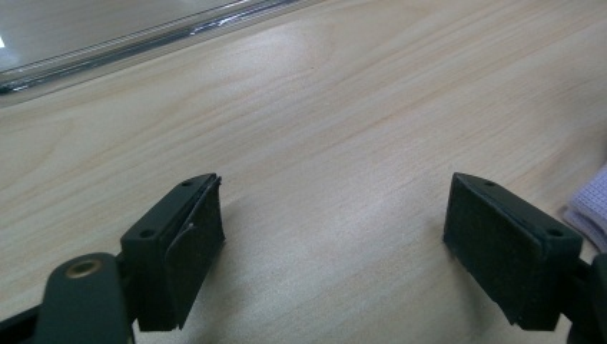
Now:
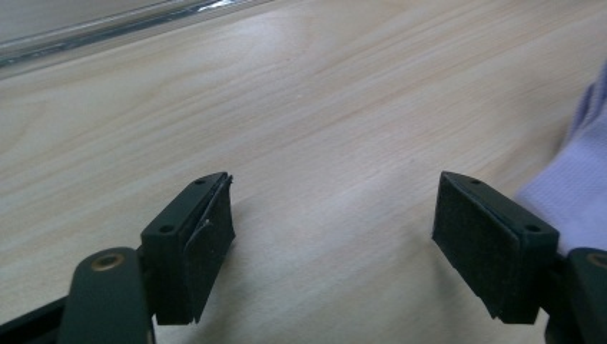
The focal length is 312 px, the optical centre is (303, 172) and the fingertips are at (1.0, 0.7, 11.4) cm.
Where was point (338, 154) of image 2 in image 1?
[371, 161]
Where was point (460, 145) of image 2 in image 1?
[500, 148]
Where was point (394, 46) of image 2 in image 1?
[421, 49]
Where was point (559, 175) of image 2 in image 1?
out of view
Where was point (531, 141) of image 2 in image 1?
[579, 141]
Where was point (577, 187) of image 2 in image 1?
out of view
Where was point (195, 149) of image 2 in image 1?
[222, 161]
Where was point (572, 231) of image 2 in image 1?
out of view
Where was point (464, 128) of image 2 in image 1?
[503, 130]
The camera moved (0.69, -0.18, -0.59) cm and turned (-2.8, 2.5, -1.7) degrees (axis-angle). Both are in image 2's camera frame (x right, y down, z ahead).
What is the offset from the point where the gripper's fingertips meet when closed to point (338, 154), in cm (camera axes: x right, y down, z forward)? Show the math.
Same point in image 1: (371, 161)
Lens distortion: small
Without the rotation = (371, 161) rotated by (2.8, -2.5, 1.7) degrees = (358, 148)
Parallax in x = 358 - 338 = 20 px
Pixels from centre = 358 - 303 = 55 px
Depth = (focal length × move right - pixels from centre × move ahead) / parallax = (312 × 0.69 - 55 × (-0.59)) / 20 = (215.28 - (-32.45)) / 20 = 247.73 / 20 = 12.4 cm
Right of the camera = (x - centre x) × depth / focal length = (338 - 303) × 12.4 / 312 = 1.4 cm
Down from the camera = (y - centre y) × depth / focal length = (154 - 172) × 12.4 / 312 = -0.7 cm
From the fingertips = (right, down, depth) - fingertips = (1.4, -0.7, 12.4) - (1.0, 0.7, 11.4) = (0.4, -1.4, 1.0) cm
Is that point where the fingertips would close? maybe
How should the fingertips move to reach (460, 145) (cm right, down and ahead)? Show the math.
Same point in image 1: (500, 148)
Lens distortion: small
Without the rotation = (500, 148) rotated by (2.8, -2.5, 1.7) degrees = (483, 139)
Parallax in x = 483 - 460 = 23 px
Pixels from centre = 483 - 303 = 180 px
Depth = (focal length × move right - pixels from centre × move ahead) / parallax = (312 × 0.69 - 180 × (-0.59)) / 23 = (215.28 - (-106.2)) / 23 = 321.48 / 23 = 14.0 cm
Right of the camera = (x - centre x) × depth / focal length = (460 - 303) × 14.0 / 312 = 7.0 cm
Down from the camera = (y - centre y) × depth / focal length = (145 - 172) × 14.0 / 312 = -1.2 cm
From the fingertips = (right, down, depth) - fingertips = (7.0, -1.2, 14.0) - (1.0, 0.7, 11.4) = (6.0, -1.9, 2.6) cm
Is that point where the fingertips would close? no
